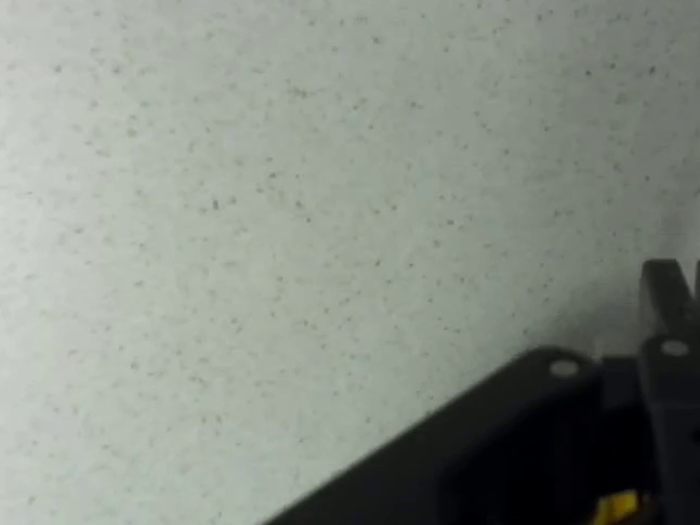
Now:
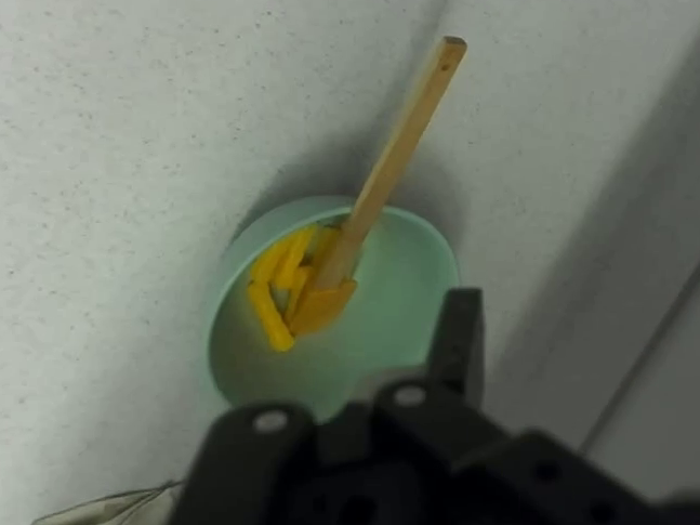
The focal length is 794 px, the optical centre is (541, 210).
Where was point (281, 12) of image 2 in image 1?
[468, 217]
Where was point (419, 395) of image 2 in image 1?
on the gripper
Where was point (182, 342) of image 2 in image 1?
out of view
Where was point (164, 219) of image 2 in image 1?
out of view
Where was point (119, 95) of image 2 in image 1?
[255, 381]
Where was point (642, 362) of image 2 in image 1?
out of view
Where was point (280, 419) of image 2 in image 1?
on the gripper
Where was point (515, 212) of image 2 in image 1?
out of view
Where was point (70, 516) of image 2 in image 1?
out of view
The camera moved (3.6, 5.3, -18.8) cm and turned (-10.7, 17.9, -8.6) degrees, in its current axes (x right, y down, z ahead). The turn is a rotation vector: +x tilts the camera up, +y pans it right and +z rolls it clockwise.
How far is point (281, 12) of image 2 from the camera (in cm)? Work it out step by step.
Same point in image 1: (468, 217)
Lens distortion: small
Without the rotation = (468, 217) rotated by (10.7, -17.9, 8.6) degrees = (209, 28)
Parallax in x = 209 - 281 = -72 px
Pixels from centre = 209 - 541 = -332 px
Depth = (focal length · move right - pixels from centre · move ahead) / parallax = (794 · 3.6 - (-332) · (-18.8)) / (-72) = (2858.4 - 6241.6) / (-72) = -3383.2 / (-72) = 47.0 cm
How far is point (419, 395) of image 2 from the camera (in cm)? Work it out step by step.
Same point in image 1: it moves with the camera, so can't triangulate
Depth by eye ≈ 11.5 cm
